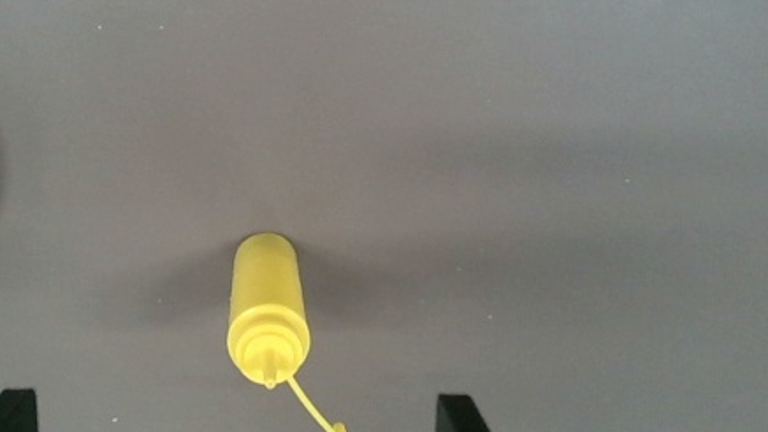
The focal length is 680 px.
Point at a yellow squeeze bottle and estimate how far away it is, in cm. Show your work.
Location: (269, 332)
Edges: (233, 360), (309, 338)
Size in the image = √((309 − 233)² + (360 − 338)²) = 79 px
Physical size ≈ 4.5 cm
Depth = focal length × physical size / size in the image = 680 × 4.5 / 79 = 38.7 cm
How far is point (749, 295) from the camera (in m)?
0.549
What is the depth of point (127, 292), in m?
0.525
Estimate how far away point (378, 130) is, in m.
0.503
